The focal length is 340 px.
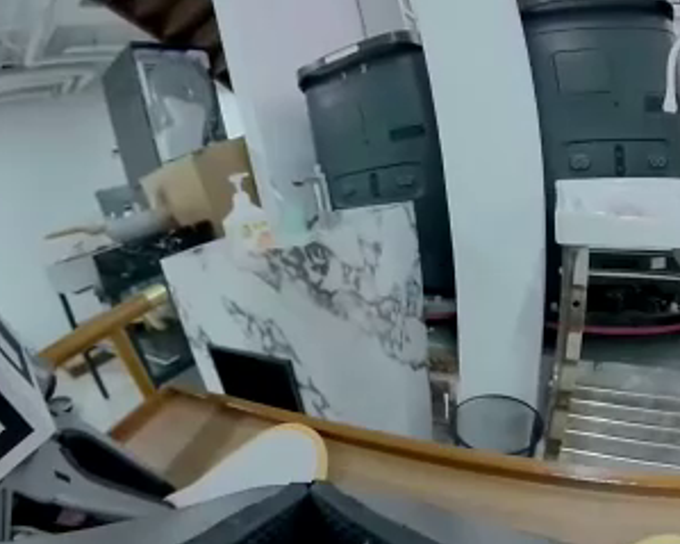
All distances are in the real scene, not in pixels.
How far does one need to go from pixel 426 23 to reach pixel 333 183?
70.0cm

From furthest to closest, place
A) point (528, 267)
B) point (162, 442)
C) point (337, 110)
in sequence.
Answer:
1. point (337, 110)
2. point (528, 267)
3. point (162, 442)

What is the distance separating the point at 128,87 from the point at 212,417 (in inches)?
87.33

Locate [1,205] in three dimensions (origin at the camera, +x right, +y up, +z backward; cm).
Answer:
(-295.0, 68.4, -223.5)

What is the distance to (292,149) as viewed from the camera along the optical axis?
4.743 ft

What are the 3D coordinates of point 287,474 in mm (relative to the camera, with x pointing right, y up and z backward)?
(-40, -160, -241)

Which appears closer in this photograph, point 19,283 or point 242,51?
point 242,51

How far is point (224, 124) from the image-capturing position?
2170 mm

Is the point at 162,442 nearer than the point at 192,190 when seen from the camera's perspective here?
Yes

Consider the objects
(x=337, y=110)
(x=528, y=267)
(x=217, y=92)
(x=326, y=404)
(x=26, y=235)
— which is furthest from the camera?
(x=26, y=235)

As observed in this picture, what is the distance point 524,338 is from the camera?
2.603 feet

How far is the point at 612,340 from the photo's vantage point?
35.33 inches

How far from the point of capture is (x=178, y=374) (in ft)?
4.07

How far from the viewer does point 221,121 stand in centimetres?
215.3

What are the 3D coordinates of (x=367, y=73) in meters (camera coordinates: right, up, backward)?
(0.098, 0.676, -1.110)

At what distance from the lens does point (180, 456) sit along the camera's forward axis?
299mm

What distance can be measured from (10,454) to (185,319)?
2.450 ft

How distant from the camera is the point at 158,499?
166 millimetres

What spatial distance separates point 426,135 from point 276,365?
0.87 metres

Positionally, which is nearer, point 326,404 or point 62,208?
point 326,404

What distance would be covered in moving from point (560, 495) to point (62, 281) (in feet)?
6.59

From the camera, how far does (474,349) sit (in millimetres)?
873

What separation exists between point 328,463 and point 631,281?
3.406 feet
